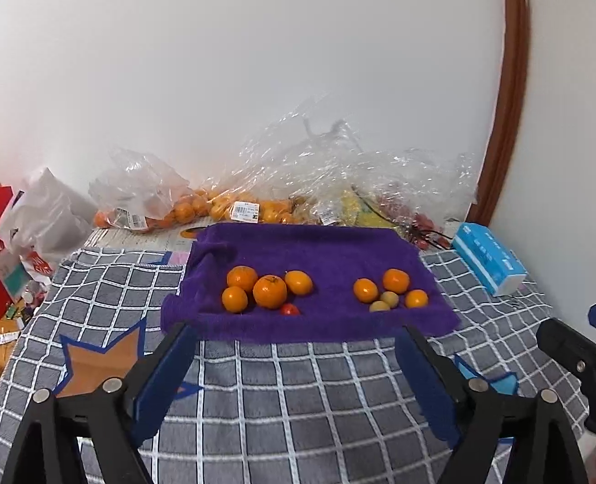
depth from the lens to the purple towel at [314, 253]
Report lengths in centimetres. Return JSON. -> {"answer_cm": 47.1}
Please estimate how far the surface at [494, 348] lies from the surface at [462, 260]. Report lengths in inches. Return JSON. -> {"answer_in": 8.3}
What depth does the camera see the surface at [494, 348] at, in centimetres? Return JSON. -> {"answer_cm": 30.5}
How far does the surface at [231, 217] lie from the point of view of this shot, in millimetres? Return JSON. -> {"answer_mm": 523}
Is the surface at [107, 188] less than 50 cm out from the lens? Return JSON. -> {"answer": true}
